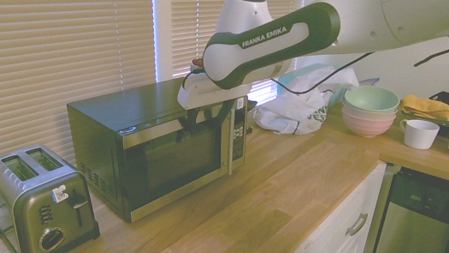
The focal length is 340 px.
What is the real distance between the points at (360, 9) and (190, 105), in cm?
40.6
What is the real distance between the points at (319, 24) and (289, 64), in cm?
19.3
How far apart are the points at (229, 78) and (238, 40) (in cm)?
6.4
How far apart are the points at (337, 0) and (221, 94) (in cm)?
37.9
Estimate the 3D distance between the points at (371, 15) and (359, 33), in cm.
2.6
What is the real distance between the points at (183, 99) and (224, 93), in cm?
11.2
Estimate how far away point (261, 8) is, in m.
0.629
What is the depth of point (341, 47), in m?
0.460
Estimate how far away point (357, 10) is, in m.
0.430
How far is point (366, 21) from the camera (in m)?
0.428
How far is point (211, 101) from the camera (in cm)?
79.4
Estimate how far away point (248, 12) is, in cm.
63.2
